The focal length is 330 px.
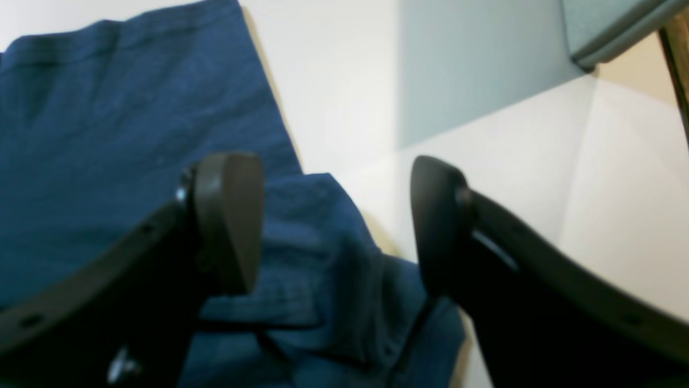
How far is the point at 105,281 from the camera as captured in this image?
0.059 meters

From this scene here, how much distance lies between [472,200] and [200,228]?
0.217 feet

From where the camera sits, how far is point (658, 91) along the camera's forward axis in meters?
0.259

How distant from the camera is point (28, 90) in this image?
162 mm

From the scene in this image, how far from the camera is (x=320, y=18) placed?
0.701ft

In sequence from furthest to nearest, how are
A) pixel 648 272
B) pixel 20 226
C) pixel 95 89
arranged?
pixel 648 272
pixel 95 89
pixel 20 226

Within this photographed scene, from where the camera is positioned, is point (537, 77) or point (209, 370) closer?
point (209, 370)

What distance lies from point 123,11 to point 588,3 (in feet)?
0.960

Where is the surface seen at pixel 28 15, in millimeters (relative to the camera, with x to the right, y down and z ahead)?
(-171, -97, 176)

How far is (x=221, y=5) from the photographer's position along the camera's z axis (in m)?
0.197

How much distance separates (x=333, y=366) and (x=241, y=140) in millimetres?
125

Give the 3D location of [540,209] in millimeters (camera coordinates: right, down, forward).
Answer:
(121, 10, 209)

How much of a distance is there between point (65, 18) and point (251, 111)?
0.114 meters

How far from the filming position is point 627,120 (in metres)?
0.244

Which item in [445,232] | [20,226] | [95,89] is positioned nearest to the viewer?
[445,232]

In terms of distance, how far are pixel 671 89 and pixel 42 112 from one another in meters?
0.417

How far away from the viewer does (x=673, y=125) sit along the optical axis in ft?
0.832

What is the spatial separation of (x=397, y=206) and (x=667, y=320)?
141mm

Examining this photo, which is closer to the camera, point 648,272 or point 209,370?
point 209,370

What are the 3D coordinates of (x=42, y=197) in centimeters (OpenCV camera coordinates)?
(-14.1, 0.2, 15.0)

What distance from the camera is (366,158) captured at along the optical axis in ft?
0.636

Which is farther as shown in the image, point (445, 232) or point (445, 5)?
point (445, 5)

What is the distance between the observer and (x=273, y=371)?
0.153 m
